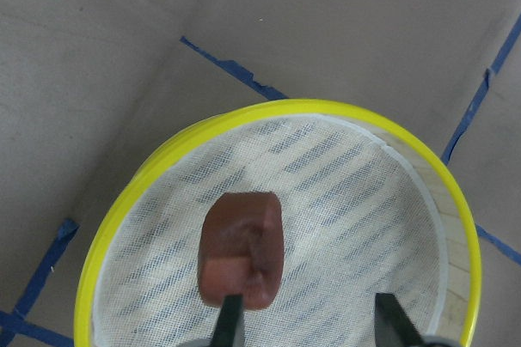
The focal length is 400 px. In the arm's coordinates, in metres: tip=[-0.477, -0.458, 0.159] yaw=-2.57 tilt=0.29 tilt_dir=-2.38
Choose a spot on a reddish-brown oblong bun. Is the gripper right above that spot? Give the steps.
Reddish-brown oblong bun: pixel (242, 247)
Going straight down, the gripper lands at: (272, 278)
Offset right in the image ≈ -0.016 m
Offset up in the image ≈ 0.017 m
Image right, in the arm's axes = (cos(yaw), sin(yaw)) = (cos(-2.57), sin(-2.57)) = (-0.841, -0.541)
Image up, in the arm's axes = (-sin(yaw), cos(yaw)) = (0.541, -0.841)
Move = offset right × image right + offset up × image up = -0.016 × (-0.841, -0.541) + 0.017 × (0.541, -0.841) = (0.023, -0.006) m
Goal = tip + move = (-0.477, -0.458) + (0.023, -0.006) = (-0.454, -0.464) m
Length of the move = √(0.023² + (-0.006)²) = 0.024 m
Lined up (within 0.02 m)? 0.024 ≥ 0.02, so no
